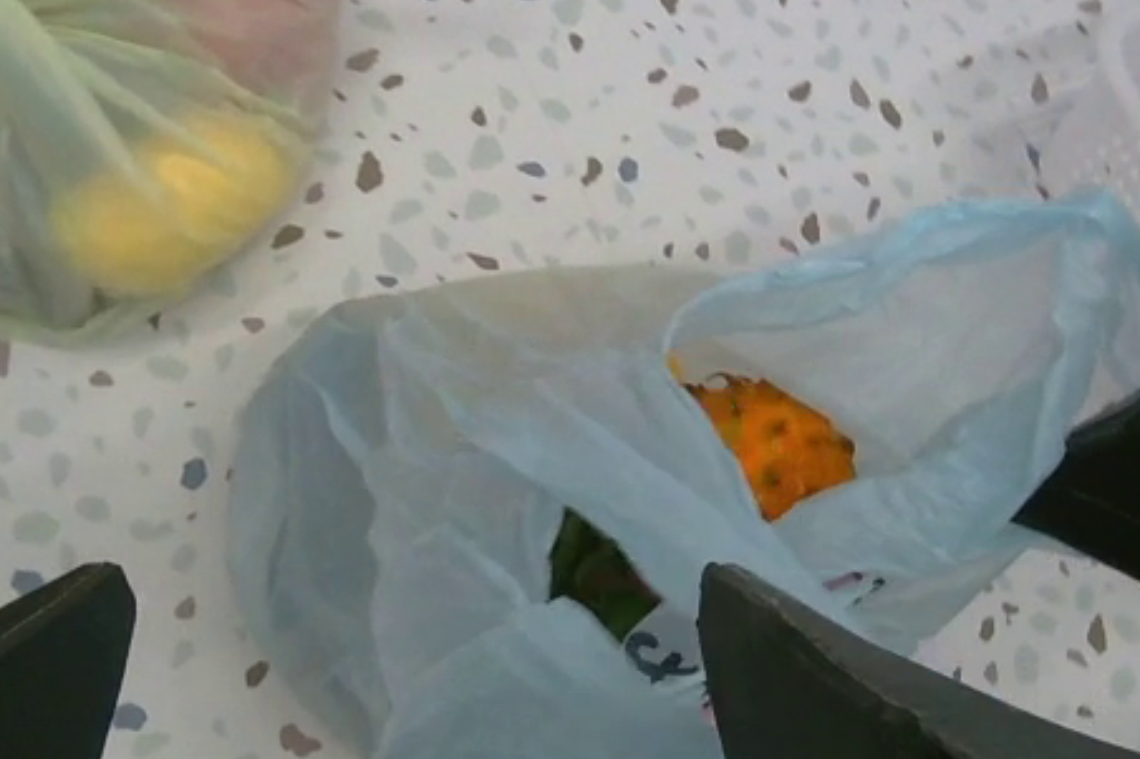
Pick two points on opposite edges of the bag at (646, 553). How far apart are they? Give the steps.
Actual size ≈ 31.7 cm
Edge pixels: (245, 616), (1030, 493)
Apparent size = sqrt((1030 - 245)^2 + (616 - 493)^2) = 795 px
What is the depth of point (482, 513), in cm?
24.7
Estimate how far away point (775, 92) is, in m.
0.595
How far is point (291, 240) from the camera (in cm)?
51.3
